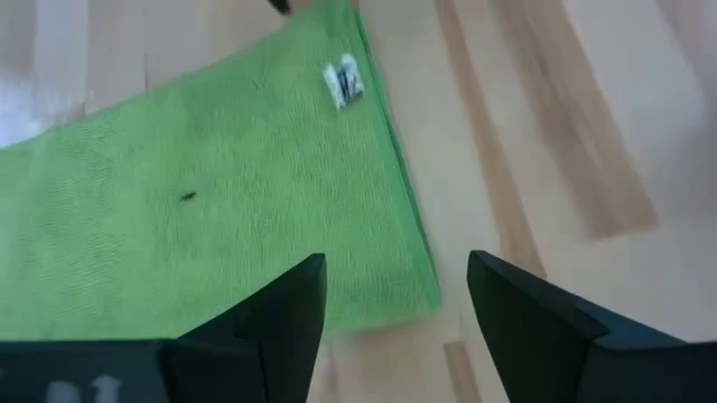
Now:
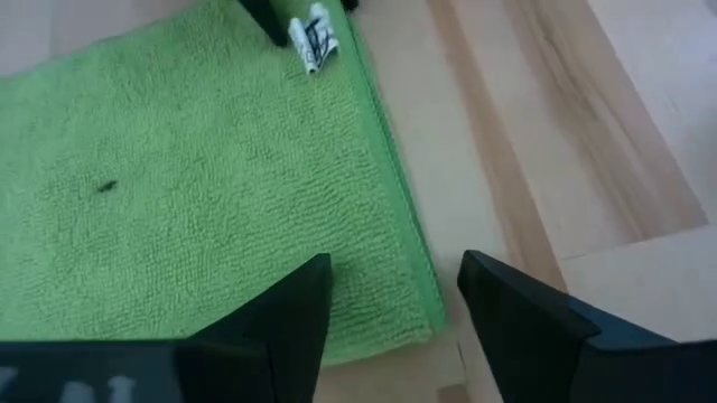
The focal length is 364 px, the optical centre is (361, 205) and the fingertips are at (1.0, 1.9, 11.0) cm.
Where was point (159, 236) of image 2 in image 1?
[230, 235]
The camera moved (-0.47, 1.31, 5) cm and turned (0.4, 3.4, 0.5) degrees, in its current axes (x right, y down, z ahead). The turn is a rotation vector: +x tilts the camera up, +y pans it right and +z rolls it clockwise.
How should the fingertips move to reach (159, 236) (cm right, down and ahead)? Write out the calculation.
Match in image 1: (230, 235)
Lens distortion: small
With the camera's turn undone = (230, 235) rotated by (-0.4, -3.4, -0.5) degrees = (205, 240)
Disparity in x = 205 - 159 = 46 px
Pixels from centre = 205 - 361 = -156 px
Depth = (focal length * move right - pixels from centre * move ahead) / disparity = (364 * (-0.47) - (-156) * 5) / 46 = (-171.08 - (-780)) / 46 = 608.92 / 46 = 13.2 cm
Right of the camera = (x - centre x) * depth / focal length = (159 - 361) * 13.2 / 364 = -7.3 cm
Down from the camera = (y - centre y) * depth / focal length = (236 - 205) * 13.2 / 364 = 1.1 cm
Offset = (right, down, depth) - fingertips = (-7.3, 1.1, 13.2) - (1.0, 1.9, 11.0) = (-8.3, -0.8, 2.2) cm
Is that point where the fingertips would close? no
